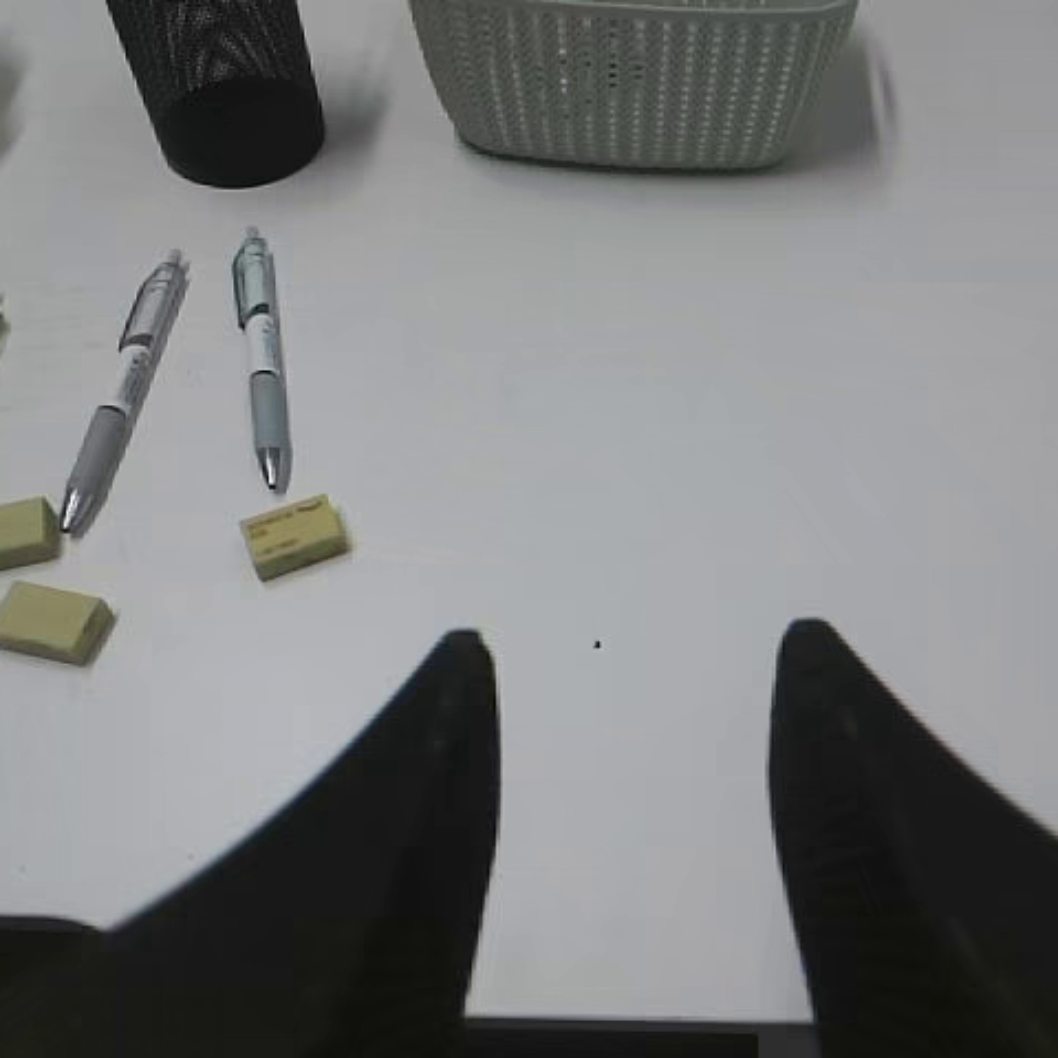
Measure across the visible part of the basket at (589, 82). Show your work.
Real span ≈ 17.1 cm
Opposite edges: (435, 84), (818, 84)
Span in pixels = 818 - 435 = 383 px
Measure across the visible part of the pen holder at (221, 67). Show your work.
Real span ≈ 7.2 cm
Opposite edges: (144, 102), (309, 64)
Span in pixels = √((309 - 144)² + (102 - 64)²) = 169 px
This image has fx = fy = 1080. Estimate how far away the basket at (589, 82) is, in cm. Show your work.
Distance from the camera = focal length × real span / span in pixels = 1080 × 17.1 / 383 = 48.2 cm
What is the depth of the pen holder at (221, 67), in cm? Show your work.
Distance from the camera = focal length × real span / span in pixels = 1080 × 7.2 / 169 = 46.0 cm
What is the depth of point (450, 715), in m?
0.10
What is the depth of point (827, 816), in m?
0.10
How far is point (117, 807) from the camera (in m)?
0.33
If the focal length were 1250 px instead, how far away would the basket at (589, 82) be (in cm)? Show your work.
Distance from the camera = focal length × real span / span in pixels = 1250 × 17.1 / 383 = 55.8 cm
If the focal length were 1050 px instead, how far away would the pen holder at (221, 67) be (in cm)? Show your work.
Distance from the camera = focal length × real span / span in pixels = 1050 × 7.2 / 169 = 44.7 cm
